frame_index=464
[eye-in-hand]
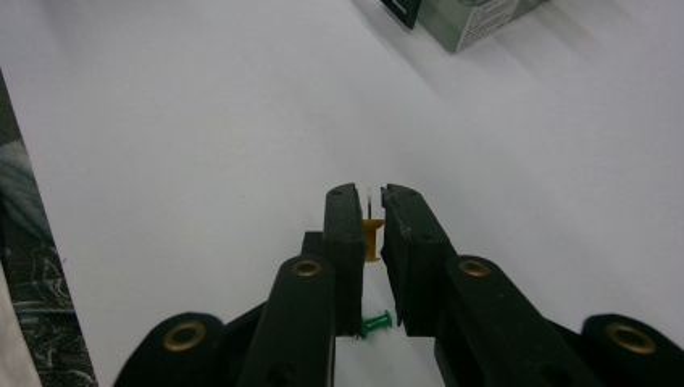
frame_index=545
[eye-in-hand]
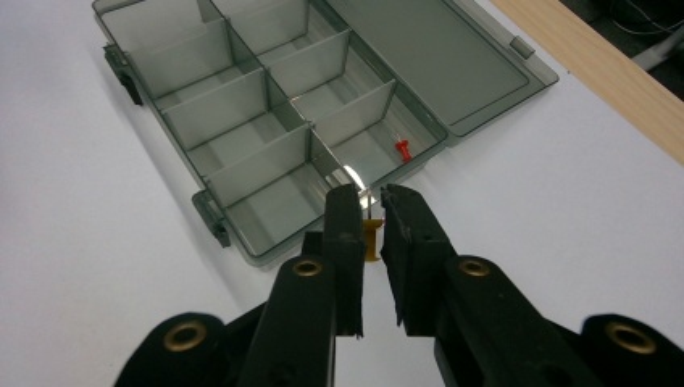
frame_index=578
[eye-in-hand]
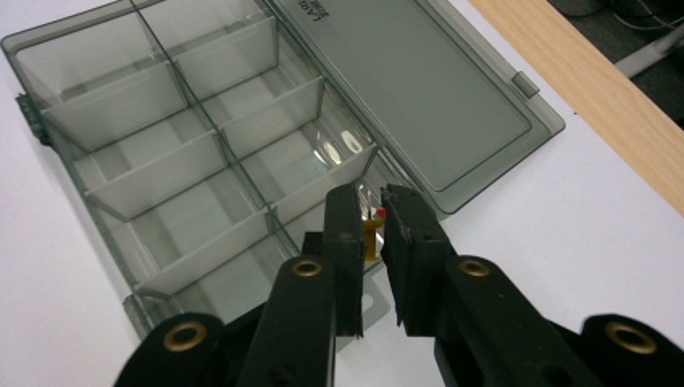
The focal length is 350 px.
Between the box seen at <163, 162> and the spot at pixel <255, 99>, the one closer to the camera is the box seen at <163, 162>.
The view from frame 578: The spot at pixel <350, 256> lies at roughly 0.077 meters from the camera.
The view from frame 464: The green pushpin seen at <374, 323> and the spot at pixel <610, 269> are 0.096 meters apart.
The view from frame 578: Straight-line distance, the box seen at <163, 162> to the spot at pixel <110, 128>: 0.057 meters.
